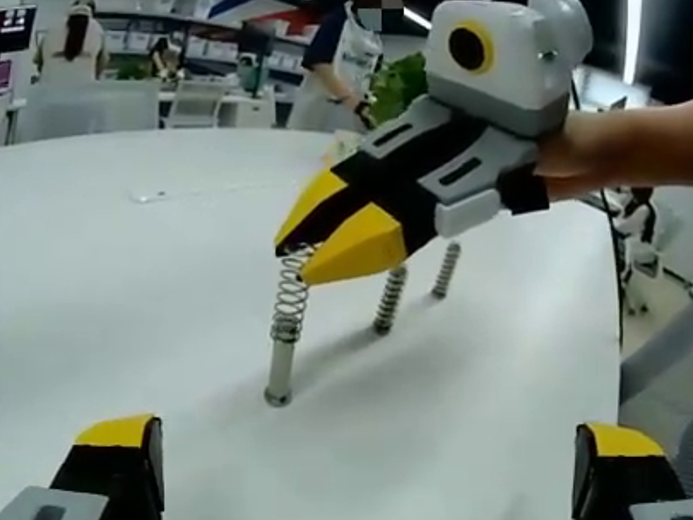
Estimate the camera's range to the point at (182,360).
Around 0.213 m
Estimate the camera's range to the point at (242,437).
Around 0.172 m
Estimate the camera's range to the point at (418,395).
Around 0.227 m
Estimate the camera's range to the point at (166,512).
Around 0.120 m
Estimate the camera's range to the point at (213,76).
Around 4.443 m
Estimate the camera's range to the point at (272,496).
Around 0.144 m
